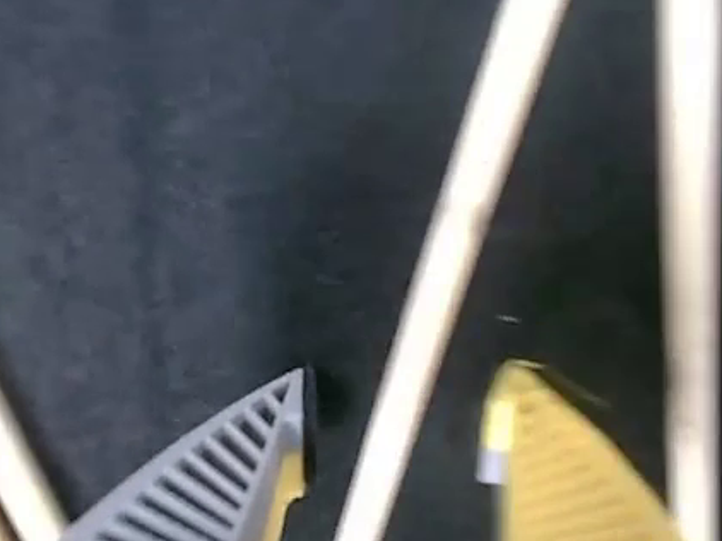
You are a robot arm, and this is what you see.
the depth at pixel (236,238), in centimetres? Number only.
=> 10.7
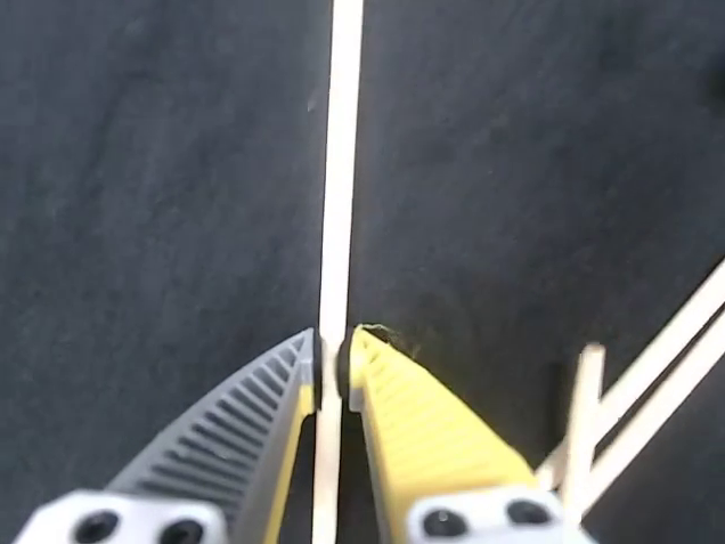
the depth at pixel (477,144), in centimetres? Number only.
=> 13.7
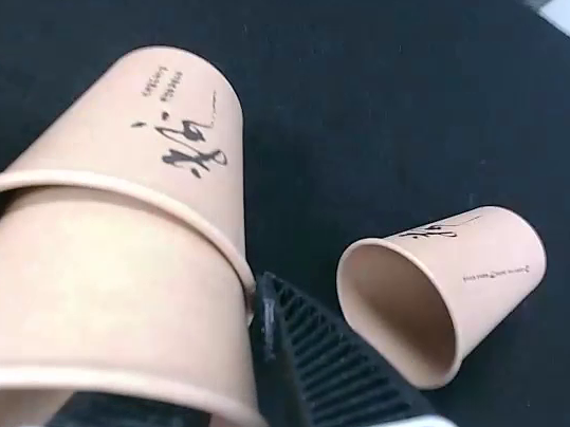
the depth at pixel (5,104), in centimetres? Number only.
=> 24.4
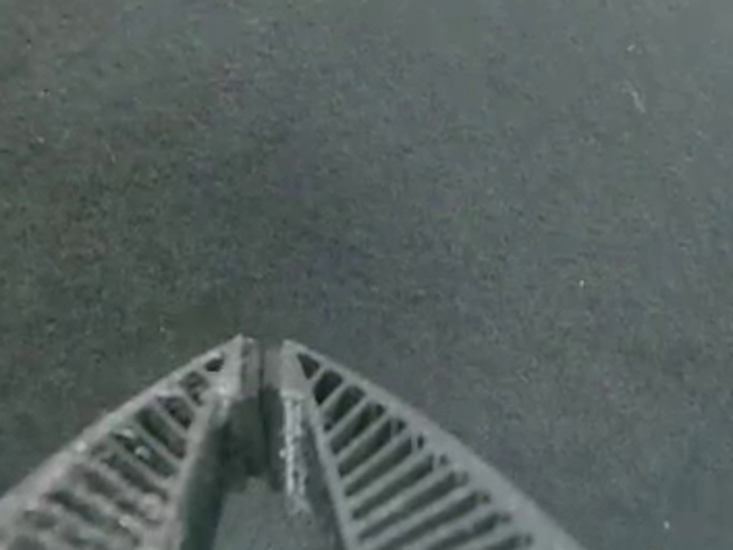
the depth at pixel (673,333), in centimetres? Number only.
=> 27.4
